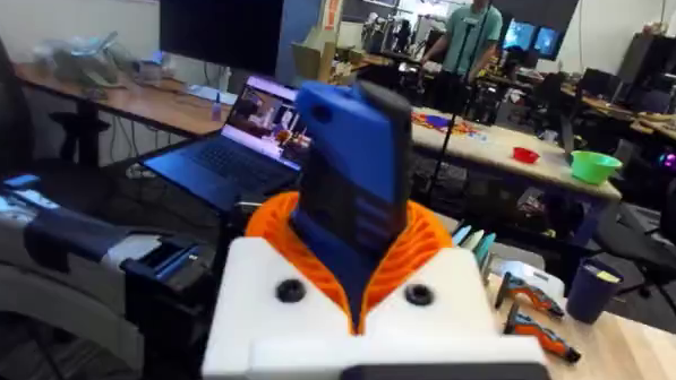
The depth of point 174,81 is 2.1m.
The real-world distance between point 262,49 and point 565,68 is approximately 5.0m.
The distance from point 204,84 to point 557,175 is 2.0m.
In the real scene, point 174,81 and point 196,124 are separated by 0.6m, point to point.
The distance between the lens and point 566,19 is 5.1m.
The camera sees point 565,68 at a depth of 5.4m.
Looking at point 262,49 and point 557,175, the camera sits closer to point 262,49.
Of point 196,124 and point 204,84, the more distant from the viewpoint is point 204,84.
